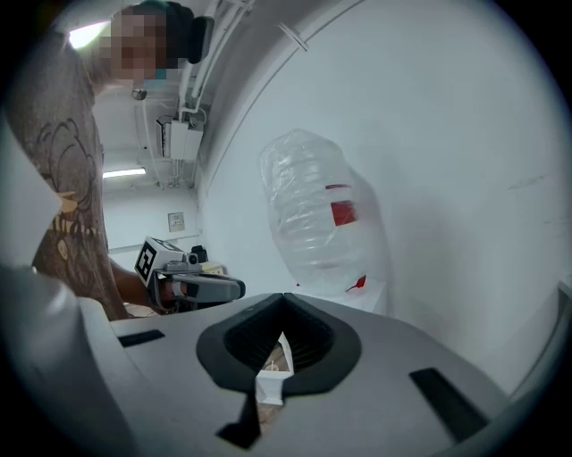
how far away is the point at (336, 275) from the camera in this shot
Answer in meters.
0.316 m
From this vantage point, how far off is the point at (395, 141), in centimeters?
31.6 cm
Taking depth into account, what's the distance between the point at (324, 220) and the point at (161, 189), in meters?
4.933 m
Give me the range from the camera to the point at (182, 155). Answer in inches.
83.0 in
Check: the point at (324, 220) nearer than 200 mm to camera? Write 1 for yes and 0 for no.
0
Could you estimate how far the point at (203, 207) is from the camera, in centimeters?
297.6 cm
